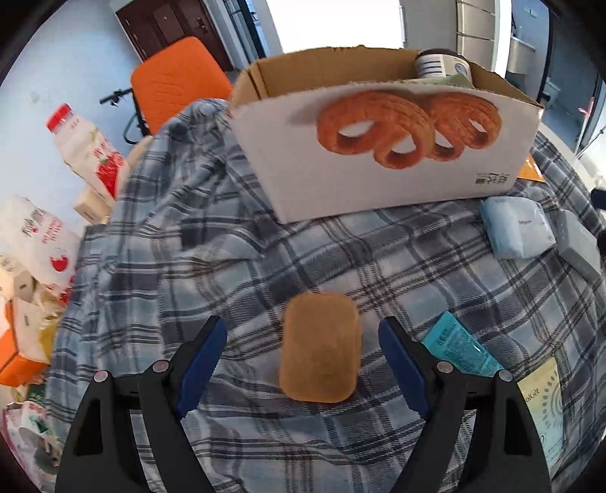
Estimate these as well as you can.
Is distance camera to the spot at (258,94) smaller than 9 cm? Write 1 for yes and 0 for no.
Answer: 0
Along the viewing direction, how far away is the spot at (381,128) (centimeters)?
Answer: 10.9 cm.
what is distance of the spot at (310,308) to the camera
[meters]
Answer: 0.129 m.
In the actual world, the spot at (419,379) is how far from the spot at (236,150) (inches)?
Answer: 9.5 in.
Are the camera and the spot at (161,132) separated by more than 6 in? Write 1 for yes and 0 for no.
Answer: 1
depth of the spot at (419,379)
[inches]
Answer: 2.6 in.
